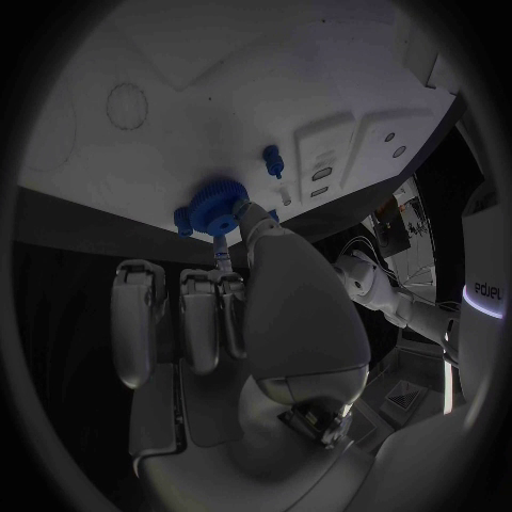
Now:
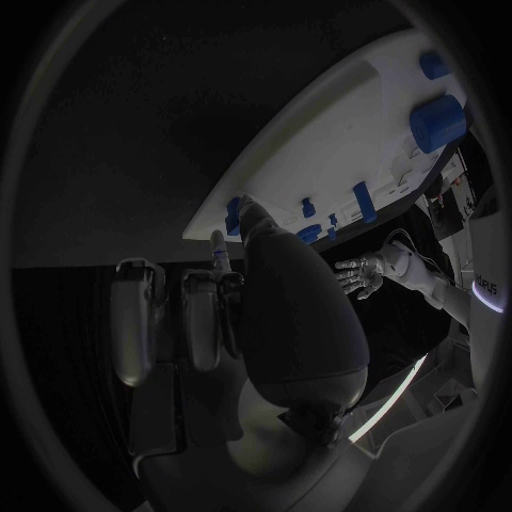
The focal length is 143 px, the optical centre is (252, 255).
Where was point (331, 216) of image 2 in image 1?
[268, 149]
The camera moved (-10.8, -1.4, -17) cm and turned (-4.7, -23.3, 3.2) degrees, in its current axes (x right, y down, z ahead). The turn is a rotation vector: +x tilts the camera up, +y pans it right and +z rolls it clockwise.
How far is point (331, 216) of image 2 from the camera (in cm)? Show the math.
In image 1: (268, 149)
Lens distortion: too large to triangulate
Depth by eye ≈ 25.3 cm
